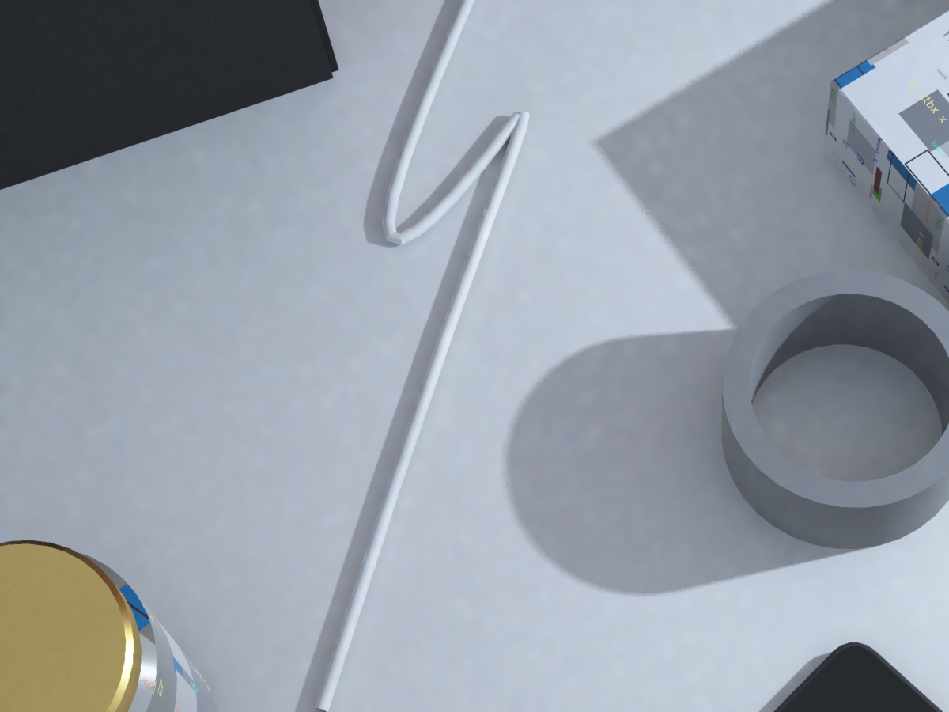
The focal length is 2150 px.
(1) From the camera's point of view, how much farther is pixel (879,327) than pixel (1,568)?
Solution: 12.0cm
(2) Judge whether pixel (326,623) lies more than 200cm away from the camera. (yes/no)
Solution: no
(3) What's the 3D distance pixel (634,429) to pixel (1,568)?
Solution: 26.4cm
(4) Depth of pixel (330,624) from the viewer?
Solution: 83.8cm
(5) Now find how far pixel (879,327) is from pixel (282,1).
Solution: 27.3cm
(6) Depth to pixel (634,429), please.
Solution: 85.8cm
